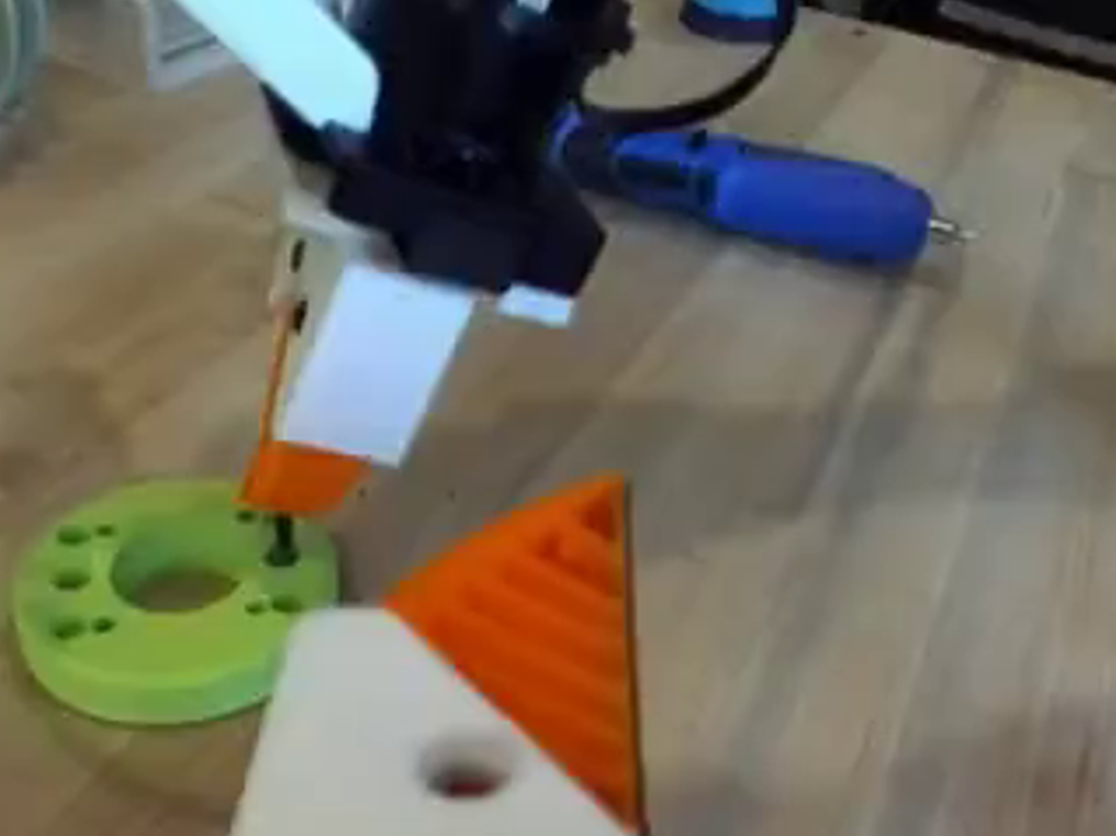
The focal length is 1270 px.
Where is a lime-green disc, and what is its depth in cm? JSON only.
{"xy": [166, 589], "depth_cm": 38.9}
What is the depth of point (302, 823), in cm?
12.4
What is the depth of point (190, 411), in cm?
46.9
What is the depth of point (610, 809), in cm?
13.4
